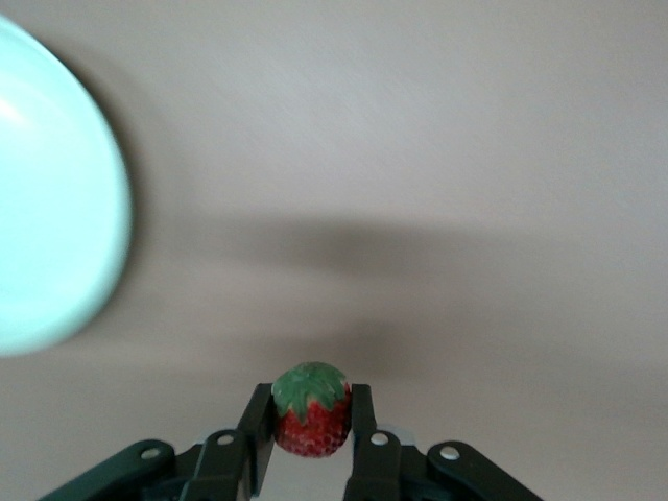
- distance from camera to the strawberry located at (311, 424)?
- Depth: 141 millimetres.
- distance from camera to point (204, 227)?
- Depth: 255 millimetres.
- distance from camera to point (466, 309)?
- Depth: 262 millimetres.
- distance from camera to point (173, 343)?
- Depth: 272 millimetres.
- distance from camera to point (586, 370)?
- Depth: 268 millimetres.
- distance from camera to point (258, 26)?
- Depth: 231 millimetres.
